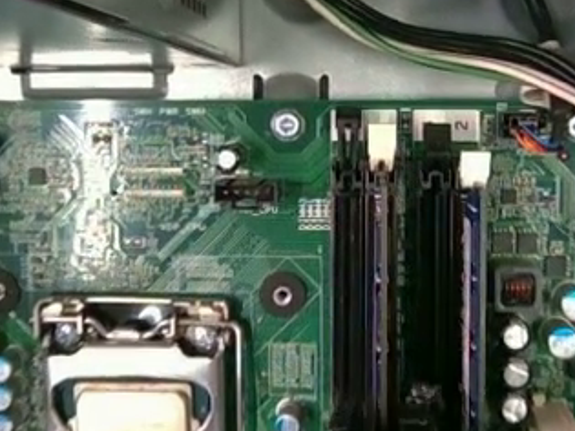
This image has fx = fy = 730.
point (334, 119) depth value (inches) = 7
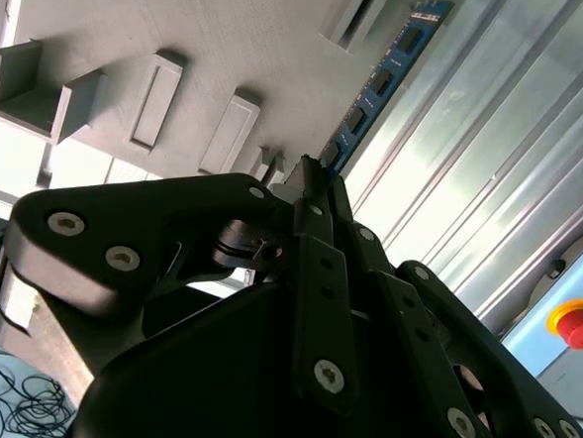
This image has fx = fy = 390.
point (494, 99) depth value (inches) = 10
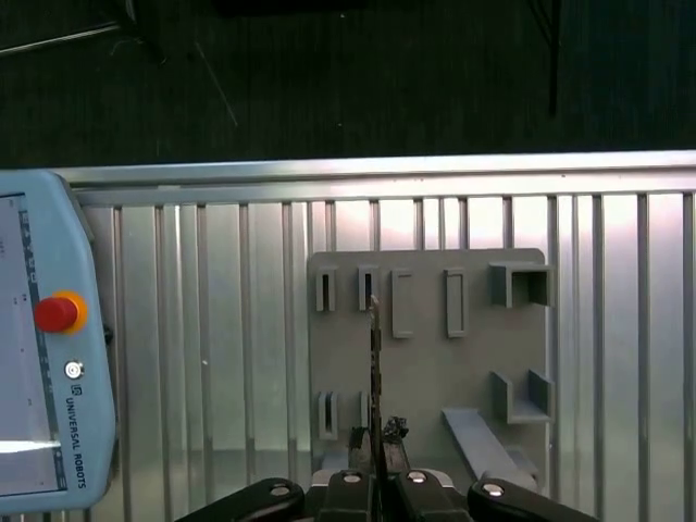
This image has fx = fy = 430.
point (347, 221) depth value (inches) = 15
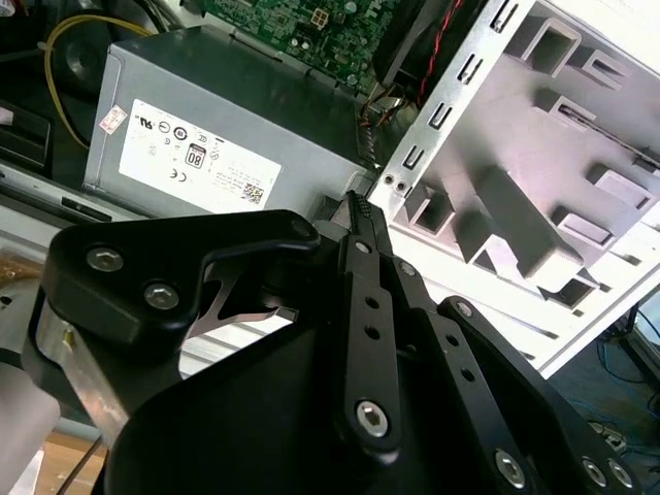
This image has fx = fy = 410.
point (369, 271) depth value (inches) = 4
